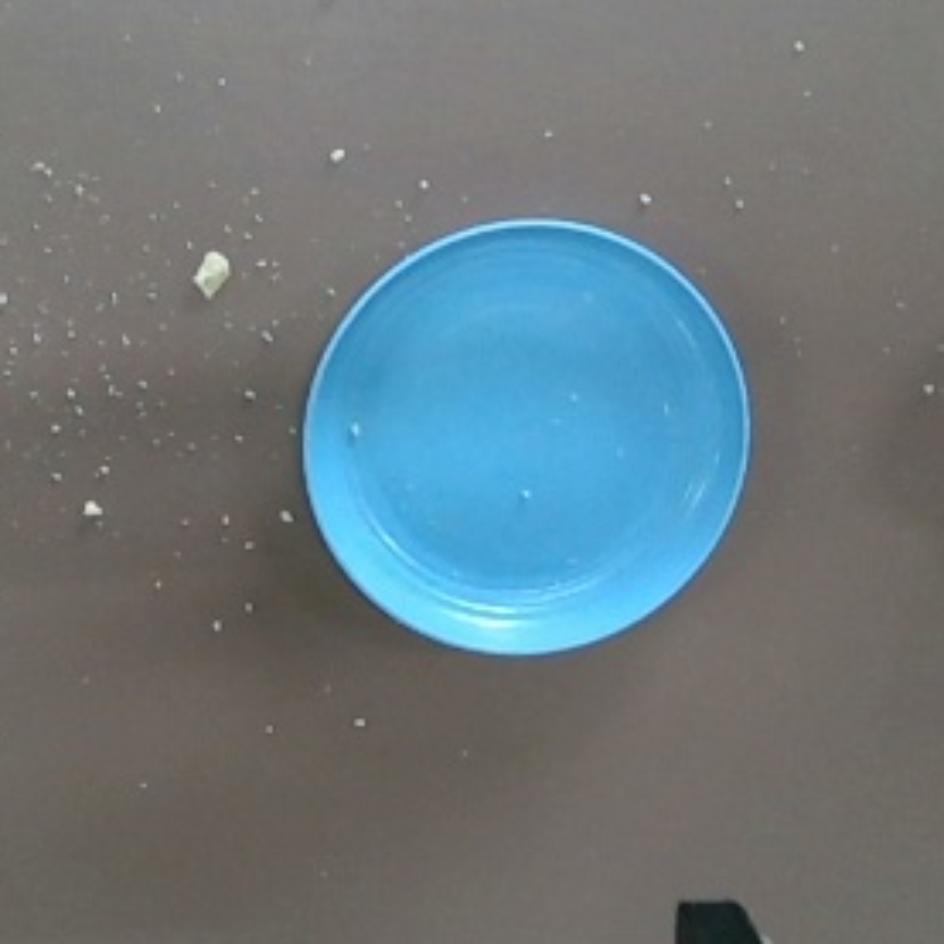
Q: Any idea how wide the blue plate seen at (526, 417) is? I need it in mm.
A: 197 mm
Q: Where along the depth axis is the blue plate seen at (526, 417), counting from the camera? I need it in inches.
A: 23.5 in
